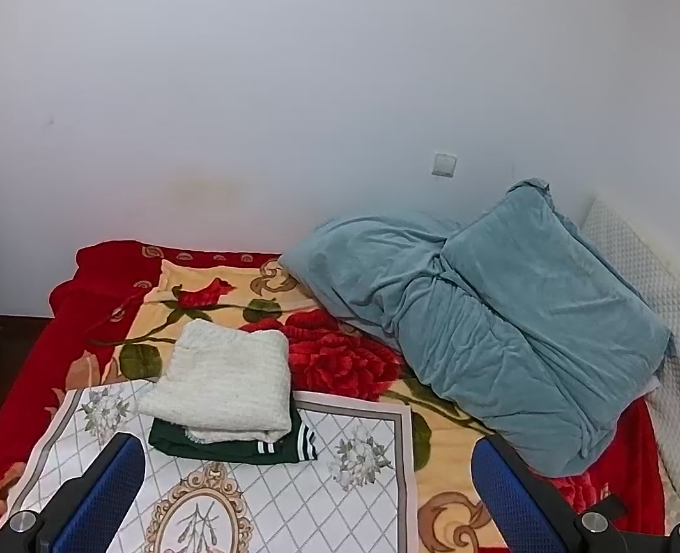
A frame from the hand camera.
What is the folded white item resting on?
It is resting on a folded dark green garment with white stripes.
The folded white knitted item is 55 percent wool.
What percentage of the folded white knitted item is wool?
The folded white knitted item is 55 percent wool.
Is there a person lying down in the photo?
No, nobody can be seen in the photo.
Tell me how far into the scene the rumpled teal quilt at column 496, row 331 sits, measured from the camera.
39.5 in
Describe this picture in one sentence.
Two gripper fingers with blue pads reach toward a bed with a red and yellow floral blanket, a patterned white mat, a small stack of folded clothes and a crumpled blue-green quilt against a pale wall.
